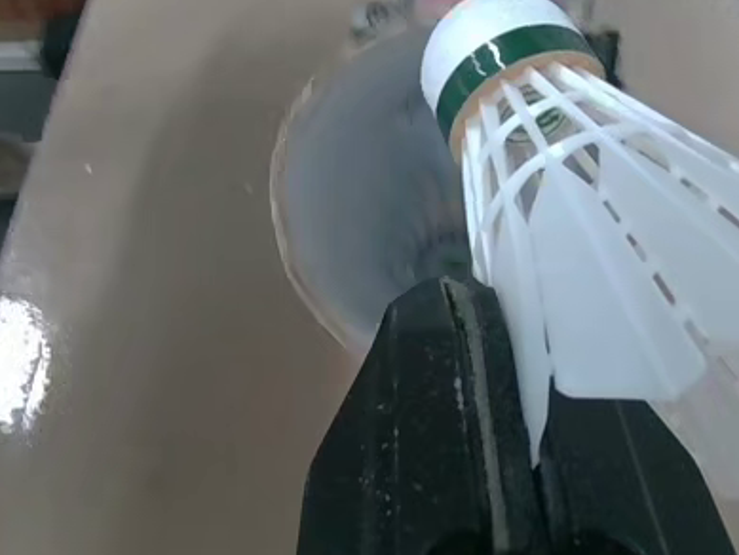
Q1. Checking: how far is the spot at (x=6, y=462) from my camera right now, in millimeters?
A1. 244 millimeters

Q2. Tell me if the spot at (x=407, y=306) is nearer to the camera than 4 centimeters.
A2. Nope

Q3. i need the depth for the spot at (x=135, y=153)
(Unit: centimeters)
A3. 32.1 centimeters

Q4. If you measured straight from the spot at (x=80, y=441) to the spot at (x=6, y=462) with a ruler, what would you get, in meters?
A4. 0.023 meters

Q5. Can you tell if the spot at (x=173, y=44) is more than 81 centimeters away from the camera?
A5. Nope

